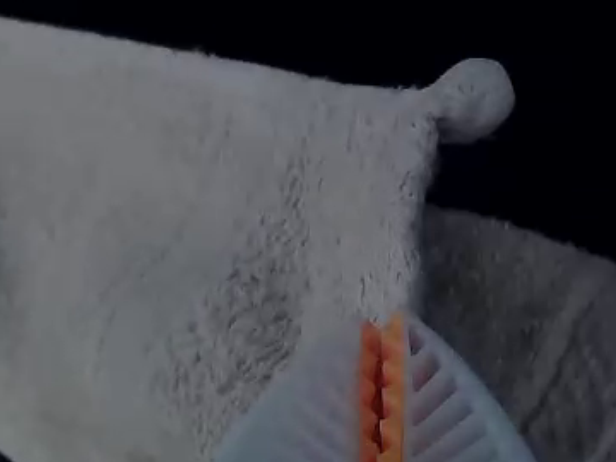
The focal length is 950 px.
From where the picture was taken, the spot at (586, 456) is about 149 mm away.
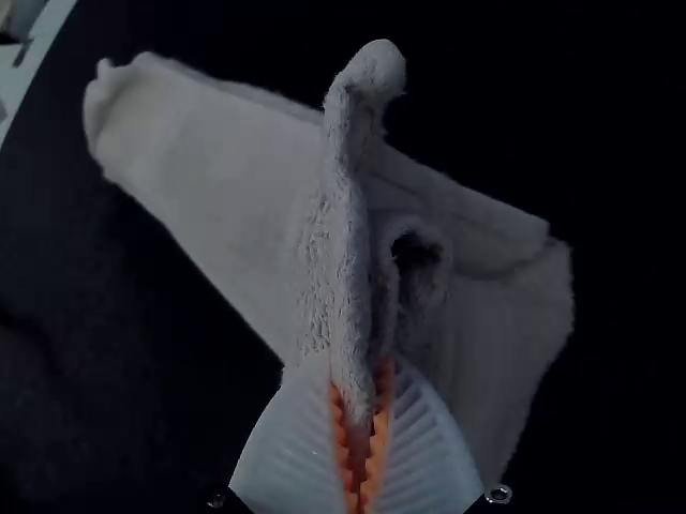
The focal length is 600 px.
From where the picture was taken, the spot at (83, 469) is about 329 mm away.
